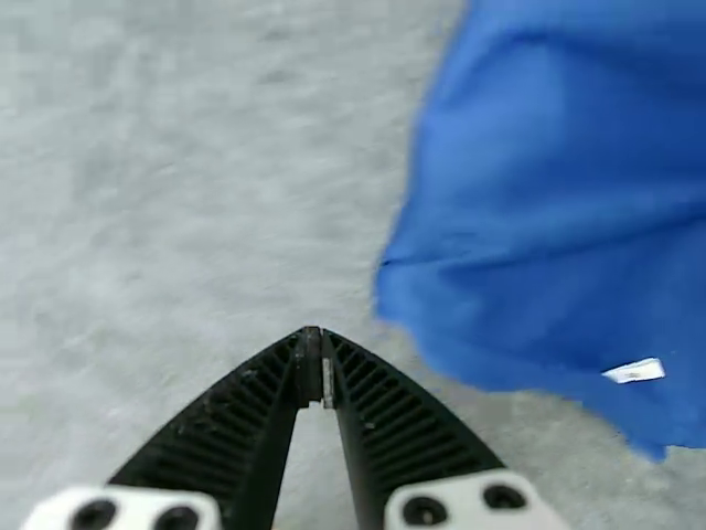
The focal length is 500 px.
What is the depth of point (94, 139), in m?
0.19
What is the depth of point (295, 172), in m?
0.19
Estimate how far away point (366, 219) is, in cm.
19.7
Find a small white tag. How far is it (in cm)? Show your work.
Position in the image: (632, 373)
Edge pixels: (606, 377), (663, 366)
Size in pixels = √((663 - 606)² + (377 - 366)²) = 58 px
True size ≈ 2.4 cm
Depth = focal length · true size / size in pixels = 500 · 2.4 / 58 = 20.7 cm
